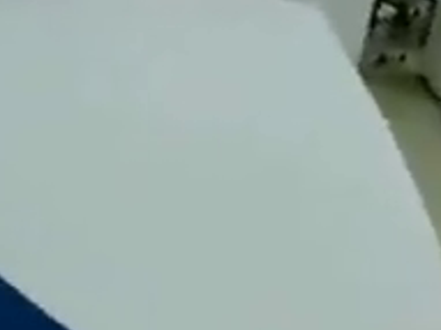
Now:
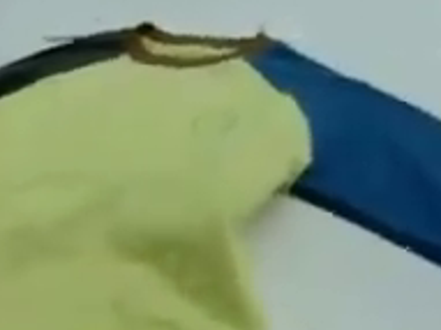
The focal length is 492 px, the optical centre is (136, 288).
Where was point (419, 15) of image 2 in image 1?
[55, 63]
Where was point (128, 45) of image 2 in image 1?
out of view
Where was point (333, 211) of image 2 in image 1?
out of view
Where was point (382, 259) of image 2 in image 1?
out of view
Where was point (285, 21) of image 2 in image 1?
out of view
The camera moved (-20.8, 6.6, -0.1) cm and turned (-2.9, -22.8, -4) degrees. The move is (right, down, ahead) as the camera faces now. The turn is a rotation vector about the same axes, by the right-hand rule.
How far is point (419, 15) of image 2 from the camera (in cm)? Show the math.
In image 1: (55, 63)
Lens distortion: too large to triangulate
Depth by eye ≈ 42.4 cm
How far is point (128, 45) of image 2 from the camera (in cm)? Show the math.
In image 1: out of view, so can't triangulate
Depth by eye ≈ 43.2 cm
